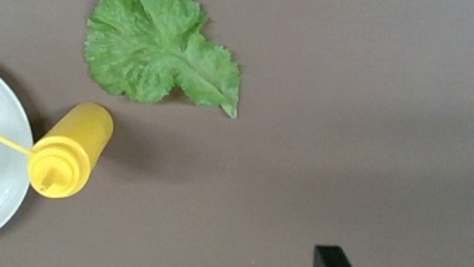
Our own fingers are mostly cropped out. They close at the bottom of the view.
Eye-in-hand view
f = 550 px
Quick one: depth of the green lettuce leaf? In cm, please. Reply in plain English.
Estimated at 53cm.

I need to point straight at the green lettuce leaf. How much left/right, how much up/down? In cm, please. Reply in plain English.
Needs 3cm left and 3cm up to point at the green lettuce leaf.

